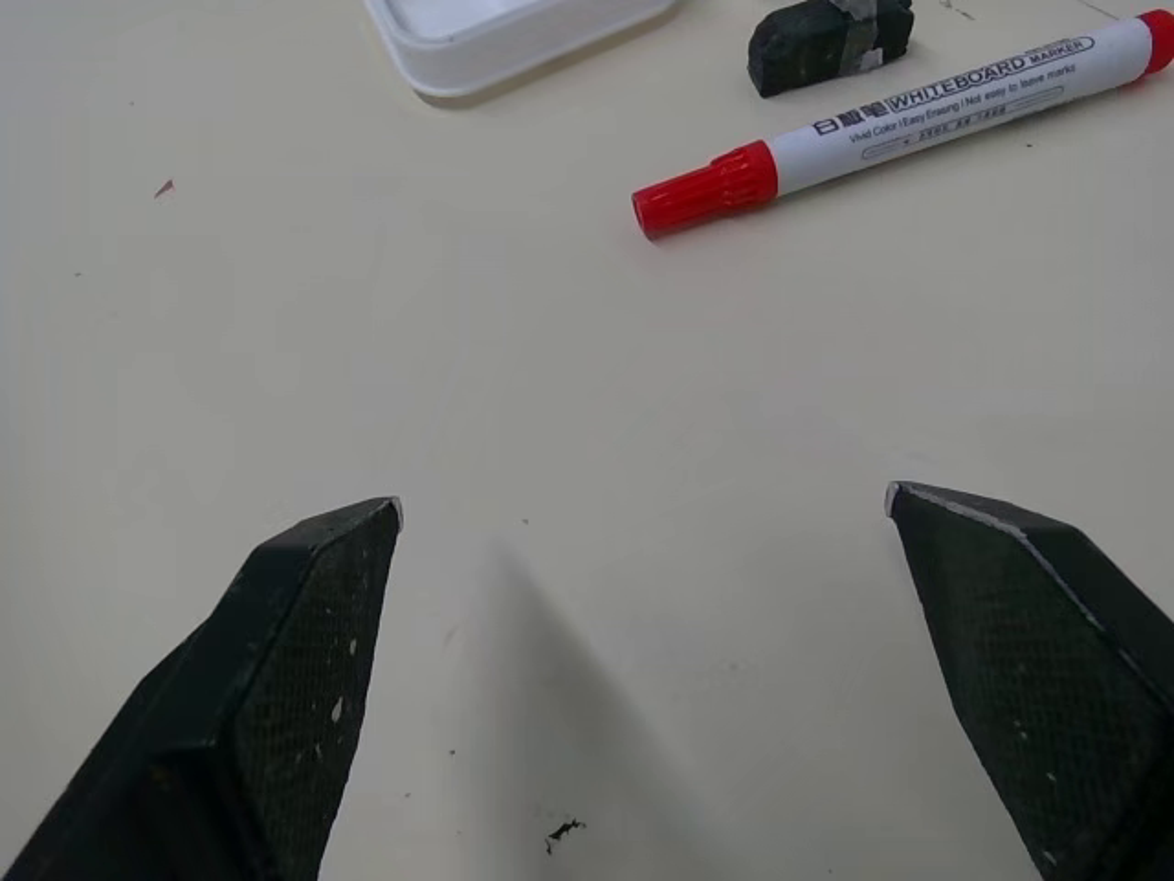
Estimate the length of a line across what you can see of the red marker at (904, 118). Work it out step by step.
Actual size ≈ 1.3 cm
Edges: (897, 95), (916, 151)
Size in pixels = √((916 - 897)² + (151 - 95)²) = 59 px
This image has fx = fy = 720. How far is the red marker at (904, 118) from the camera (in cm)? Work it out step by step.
Depth = focal length × actual size / size in pixels = 720 × 1.3 / 59 = 15.9 cm
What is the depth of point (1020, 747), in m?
0.072
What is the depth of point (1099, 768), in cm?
6.2
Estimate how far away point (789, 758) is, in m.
0.106
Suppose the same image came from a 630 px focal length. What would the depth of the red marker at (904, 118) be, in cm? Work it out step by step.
Depth = focal length × actual size / size in pixels = 630 × 1.3 / 59 = 13.9 cm
